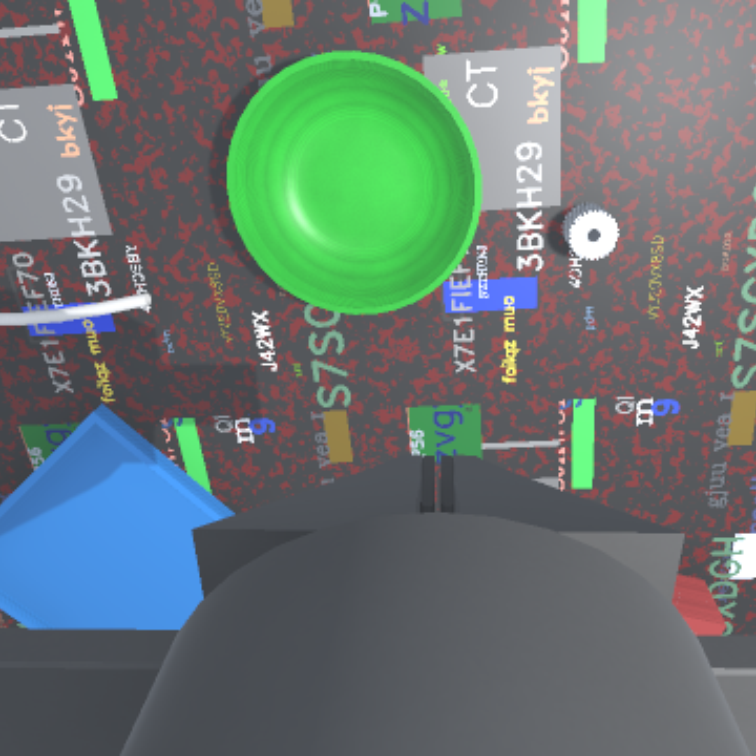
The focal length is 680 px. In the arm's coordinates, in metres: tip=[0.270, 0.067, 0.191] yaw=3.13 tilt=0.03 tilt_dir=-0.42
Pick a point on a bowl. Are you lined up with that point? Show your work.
Bowl: at (353, 183)
Going straight down, the gripper lands at: (450, 247)
Gap right in the image ≈ -0.045 m
Gap up in the image ≈ 0.025 m
Image right, in the arm's axes = (cos(yaw), sin(yaw)) = (cos(3.13), sin(3.13)) = (-1.000, 0.012)
Image up, in the arm's axes = (-sin(yaw), cos(yaw)) = (-0.012, -1.000)
Move = gap right × image right + gap up × image up = -0.045 × (-1.000, 0.012) + 0.025 × (-0.012, -1.000) = (0.045, -0.026) m
Goal = tip + move = (0.270, 0.067) + (0.045, -0.026) = (0.315, 0.041) m
Distance to move = √(0.045² + (-0.026)²) = 0.052 m
Lined up (within 0.02 m)? 0.052 ≥ 0.02, so no
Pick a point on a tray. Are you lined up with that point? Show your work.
Tray: at (93, 536)
Going straight down, the gripper lands at: (450, 247)
Gap right in the image ≈ -0.210 m
Gap up in the image ≈ -0.178 m
Image right, in the arm's axes = (cos(yaw), sin(yaw)) = (cos(3.13), sin(3.13)) = (-1.000, 0.012)
Image up, in the arm's axes = (-sin(yaw), cos(yaw)) = (-0.012, -1.000)
Move = gap right × image right + gap up × image up = -0.210 × (-1.000, 0.012) + (-0.178) × (-0.012, -1.000) = (0.212, 0.175) m
Goal = tip + move = (0.270, 0.067) + (0.212, 0.175) = (0.482, 0.242) m
Distance to move = √(0.212² + 0.175²) = 0.275 m
Lined up (within 0.02 m)? 0.275 ≥ 0.02, so no
